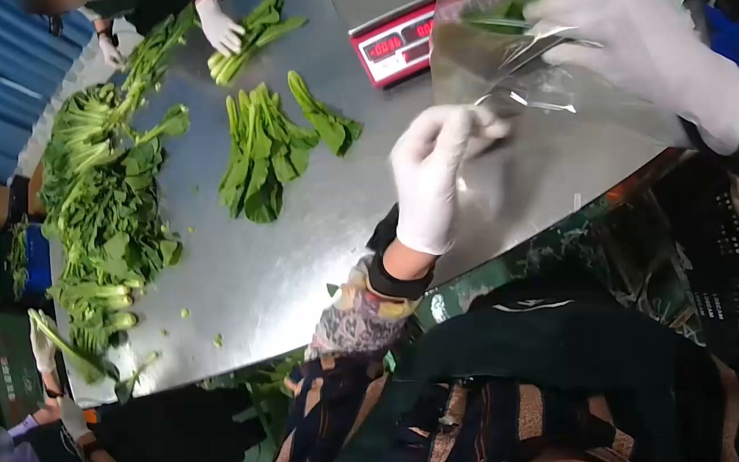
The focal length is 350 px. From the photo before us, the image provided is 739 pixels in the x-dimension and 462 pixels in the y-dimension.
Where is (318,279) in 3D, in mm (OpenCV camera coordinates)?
(-91, 86, 617)

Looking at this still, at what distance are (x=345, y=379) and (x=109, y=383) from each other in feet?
3.307

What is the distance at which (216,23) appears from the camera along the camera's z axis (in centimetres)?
71.2

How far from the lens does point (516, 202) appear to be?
0.517m

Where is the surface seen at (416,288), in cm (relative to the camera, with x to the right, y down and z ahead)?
(4.3, 5.3, 31.4)

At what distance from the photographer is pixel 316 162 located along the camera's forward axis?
0.652 meters

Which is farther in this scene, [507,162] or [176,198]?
[176,198]

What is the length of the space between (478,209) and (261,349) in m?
0.477

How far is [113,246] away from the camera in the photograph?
2.536ft

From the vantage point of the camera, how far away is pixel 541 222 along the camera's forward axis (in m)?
0.499

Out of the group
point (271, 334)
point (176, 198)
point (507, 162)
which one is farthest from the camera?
point (176, 198)

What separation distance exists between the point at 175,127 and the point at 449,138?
0.872 meters

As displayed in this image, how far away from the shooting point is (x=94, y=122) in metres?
0.964

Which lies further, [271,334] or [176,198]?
[176,198]

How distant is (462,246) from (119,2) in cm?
131.6

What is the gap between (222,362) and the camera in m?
0.666

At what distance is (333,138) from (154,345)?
27.54 inches

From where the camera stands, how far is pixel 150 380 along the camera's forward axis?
29.22 inches

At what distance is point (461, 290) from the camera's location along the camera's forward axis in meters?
1.288

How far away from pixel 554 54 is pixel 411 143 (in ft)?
0.409

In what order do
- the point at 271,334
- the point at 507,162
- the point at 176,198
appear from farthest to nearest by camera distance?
the point at 176,198, the point at 271,334, the point at 507,162

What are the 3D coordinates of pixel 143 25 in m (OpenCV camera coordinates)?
(-0.837, -0.744, 0.918)
